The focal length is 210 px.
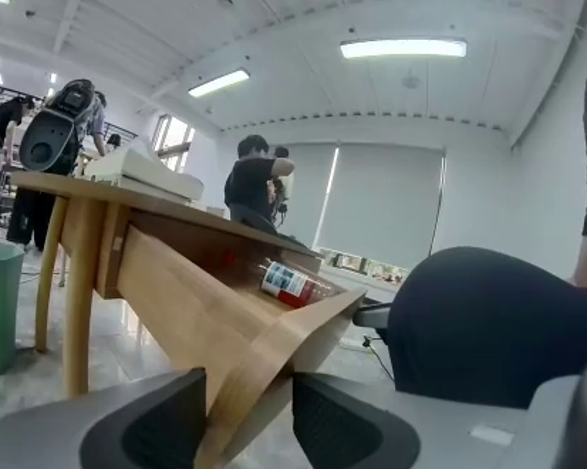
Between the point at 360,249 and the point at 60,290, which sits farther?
the point at 360,249

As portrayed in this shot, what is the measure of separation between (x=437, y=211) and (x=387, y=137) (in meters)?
1.411

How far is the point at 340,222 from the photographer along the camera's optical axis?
3726 mm

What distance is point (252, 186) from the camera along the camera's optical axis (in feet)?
4.617

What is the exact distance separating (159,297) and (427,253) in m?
3.597

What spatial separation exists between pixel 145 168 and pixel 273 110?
4.249 m

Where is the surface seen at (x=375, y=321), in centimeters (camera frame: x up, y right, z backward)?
(-15.1, 15.2, -36.4)

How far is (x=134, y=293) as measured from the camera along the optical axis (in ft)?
0.605

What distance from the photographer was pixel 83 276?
0.183 meters

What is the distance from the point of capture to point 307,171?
4131mm

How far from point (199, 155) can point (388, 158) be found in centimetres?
447.4

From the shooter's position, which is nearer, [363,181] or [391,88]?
[391,88]

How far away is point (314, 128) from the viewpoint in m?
4.026

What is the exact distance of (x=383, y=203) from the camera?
3.477 m

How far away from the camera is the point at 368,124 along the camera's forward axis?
11.774 feet

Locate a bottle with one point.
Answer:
(289, 283)

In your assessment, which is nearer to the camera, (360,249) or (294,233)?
(360,249)

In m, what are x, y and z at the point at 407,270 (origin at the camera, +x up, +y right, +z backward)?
(-0.504, 1.736, -3.154)
